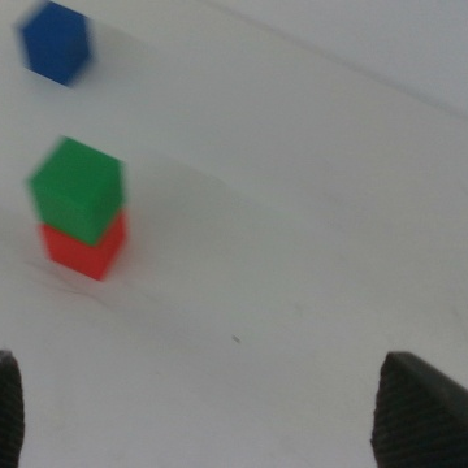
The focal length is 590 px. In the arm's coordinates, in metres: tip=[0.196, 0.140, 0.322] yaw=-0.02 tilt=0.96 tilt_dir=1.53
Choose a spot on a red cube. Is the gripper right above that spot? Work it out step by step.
Red cube: pixel (94, 260)
Going straight down, the gripper lands: below the picture
Error right in the picture ≈ -0.057 m
Error up in the picture ≈ 0.208 m
Picture right, in the arm's axes = (cos(yaw), sin(yaw)) = (cos(-0.02), sin(-0.02)) = (1.000, -0.020)
Picture up, in the arm's axes = (-sin(yaw), cos(yaw)) = (0.020, 1.000)
Move = error right × picture right + error up × picture up = -0.057 × (1.000, -0.020) + 0.208 × (0.020, 1.000) = (-0.053, 0.209) m
Goal = tip + move = (0.196, 0.140) + (-0.053, 0.209) = (0.143, 0.349) m
Distance to move = √((-0.053)² + 0.209²) = 0.216 m
Lined up (within 0.02 m)? 0.216 ≥ 0.02, so no
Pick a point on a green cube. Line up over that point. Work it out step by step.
Green cube: pixel (76, 191)
Going straight down, the gripper lands: below the picture
Error right in the picture ≈ -0.065 m
Error up in the picture ≈ 0.214 m
Picture right, in the arm's axes = (cos(yaw), sin(yaw)) = (cos(-0.02), sin(-0.02)) = (1.000, -0.020)
Picture up, in the arm's axes = (-sin(yaw), cos(yaw)) = (0.020, 1.000)
Move = error right × picture right + error up × picture up = -0.065 × (1.000, -0.020) + 0.214 × (0.020, 1.000) = (-0.061, 0.215) m
Goal = tip + move = (0.196, 0.140) + (-0.061, 0.215) = (0.135, 0.355) m
Distance to move = √((-0.061)² + 0.215²) = 0.223 m
Lined up already (within 0.02 m)? 0.223 ≥ 0.02, so no
